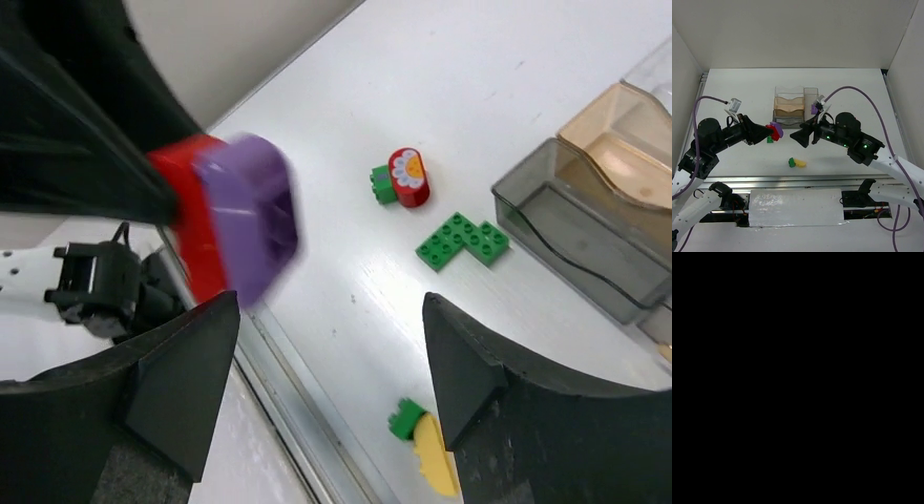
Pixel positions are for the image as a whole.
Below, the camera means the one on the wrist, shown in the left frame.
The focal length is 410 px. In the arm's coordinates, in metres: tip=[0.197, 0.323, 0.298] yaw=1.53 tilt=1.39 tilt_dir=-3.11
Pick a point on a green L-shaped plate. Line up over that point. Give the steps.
Green L-shaped plate: at (462, 241)
Where the gripper would land: (444, 406)
Error right in the picture ≈ 0.037 m
Error up in the picture ≈ 0.159 m
Picture right, in the arm's axes = (cos(yaw), sin(yaw)) = (cos(1.53), sin(1.53)) = (0.041, 0.999)
Picture up, in the arm's axes = (-sin(yaw), cos(yaw)) = (-0.999, 0.041)
Move = error right × picture right + error up × picture up = 0.037 × (0.041, 0.999) + 0.159 × (-0.999, 0.041) = (-0.157, 0.043) m
Target = tip + move = (0.197, 0.323) + (-0.157, 0.043) = (0.040, 0.366) m
Length of the move = √((-0.157)² + 0.043²) = 0.163 m
Lined up before moving (within 0.02 m)? 0.163 ≥ 0.02, so no
